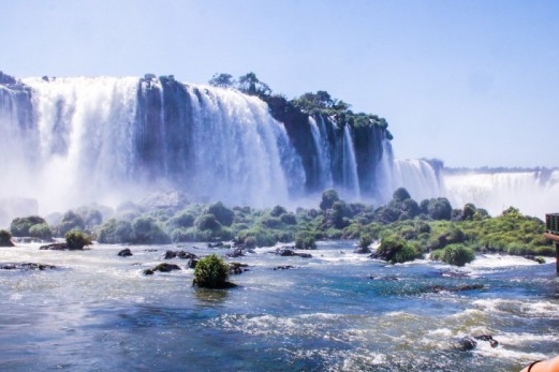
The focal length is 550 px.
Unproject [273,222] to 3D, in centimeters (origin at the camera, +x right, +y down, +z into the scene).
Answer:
(-49, 289, 4353)

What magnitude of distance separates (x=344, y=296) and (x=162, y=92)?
43133mm

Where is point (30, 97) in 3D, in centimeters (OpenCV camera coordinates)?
(-2194, -785, 4998)

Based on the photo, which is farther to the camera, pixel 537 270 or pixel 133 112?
pixel 133 112

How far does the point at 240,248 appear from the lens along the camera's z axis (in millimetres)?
34181

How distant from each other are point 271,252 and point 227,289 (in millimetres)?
13951

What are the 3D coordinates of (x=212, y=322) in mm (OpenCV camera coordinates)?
(-1600, 3292, 13346)

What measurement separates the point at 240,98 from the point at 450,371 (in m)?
51.8

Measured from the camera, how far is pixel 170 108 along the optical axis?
5754cm

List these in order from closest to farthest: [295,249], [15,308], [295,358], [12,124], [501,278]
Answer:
1. [295,358]
2. [15,308]
3. [501,278]
4. [295,249]
5. [12,124]

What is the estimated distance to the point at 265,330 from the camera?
12533mm

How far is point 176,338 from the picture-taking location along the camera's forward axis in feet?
38.7

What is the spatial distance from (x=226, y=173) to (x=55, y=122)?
17698mm

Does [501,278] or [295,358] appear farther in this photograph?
[501,278]

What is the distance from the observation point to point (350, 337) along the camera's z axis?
1197cm

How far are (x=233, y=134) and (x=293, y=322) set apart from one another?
46.3 m

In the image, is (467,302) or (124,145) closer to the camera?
(467,302)

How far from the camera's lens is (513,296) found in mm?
17437

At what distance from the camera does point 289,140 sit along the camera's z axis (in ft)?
221

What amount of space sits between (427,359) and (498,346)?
1.88m

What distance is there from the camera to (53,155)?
5241cm

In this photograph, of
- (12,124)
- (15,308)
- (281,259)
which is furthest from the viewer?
(12,124)

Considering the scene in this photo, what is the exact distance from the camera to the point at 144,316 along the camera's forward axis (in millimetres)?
13837
